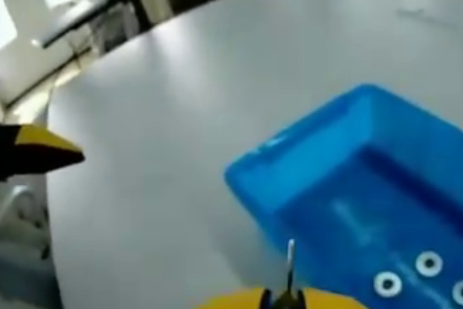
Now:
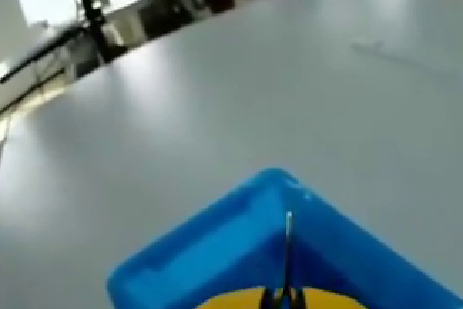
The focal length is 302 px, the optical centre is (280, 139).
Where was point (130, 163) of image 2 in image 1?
[198, 104]
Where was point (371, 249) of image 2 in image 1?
[448, 140]
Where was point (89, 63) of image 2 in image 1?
[117, 39]
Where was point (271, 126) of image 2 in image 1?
[332, 70]
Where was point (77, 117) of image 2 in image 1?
[130, 74]
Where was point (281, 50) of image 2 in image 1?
[328, 13]
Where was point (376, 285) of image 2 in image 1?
[451, 177]
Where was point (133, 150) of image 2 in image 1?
[199, 94]
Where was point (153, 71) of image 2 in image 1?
[203, 32]
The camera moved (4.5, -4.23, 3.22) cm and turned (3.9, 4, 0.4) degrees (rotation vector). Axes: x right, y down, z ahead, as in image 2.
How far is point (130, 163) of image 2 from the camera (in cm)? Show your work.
Match in image 1: (198, 104)
Lens distortion: too large to triangulate
Estimated depth ≈ 29.8 cm
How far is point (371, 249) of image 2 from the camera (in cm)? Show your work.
Match in image 1: (448, 140)
Lens distortion: too large to triangulate
Estimated depth ≈ 13.4 cm
